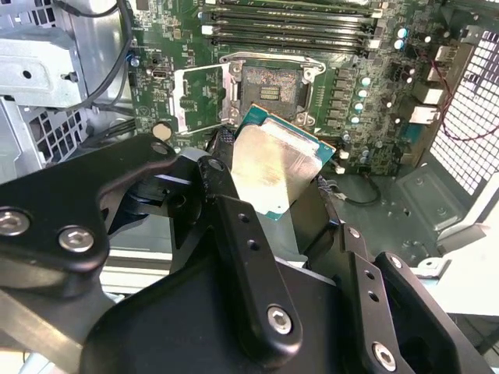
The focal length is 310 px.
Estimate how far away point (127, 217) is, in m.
0.10
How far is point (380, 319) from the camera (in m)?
0.08
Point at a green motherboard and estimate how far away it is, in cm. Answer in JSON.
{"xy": [333, 66], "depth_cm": 29.8}
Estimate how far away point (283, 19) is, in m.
0.27
